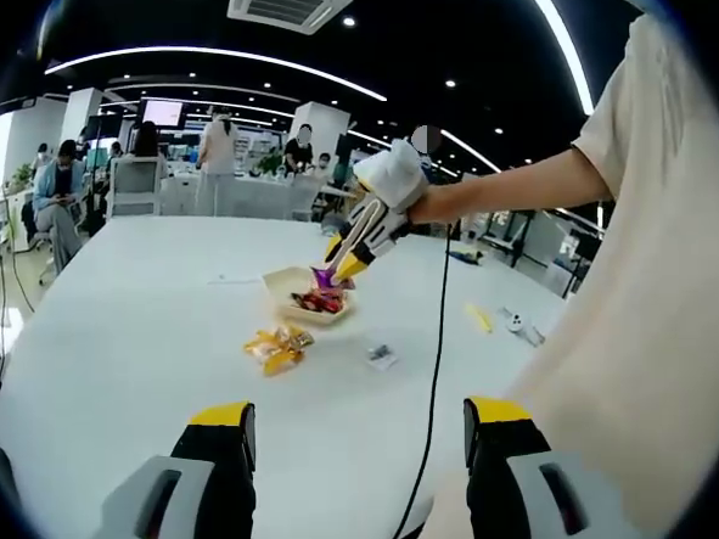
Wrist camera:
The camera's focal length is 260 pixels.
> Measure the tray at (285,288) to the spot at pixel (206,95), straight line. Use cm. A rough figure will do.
652
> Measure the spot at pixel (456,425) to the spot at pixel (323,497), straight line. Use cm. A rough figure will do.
23
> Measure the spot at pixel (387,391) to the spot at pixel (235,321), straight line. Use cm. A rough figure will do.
29
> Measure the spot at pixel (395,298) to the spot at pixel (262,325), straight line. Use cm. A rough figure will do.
37
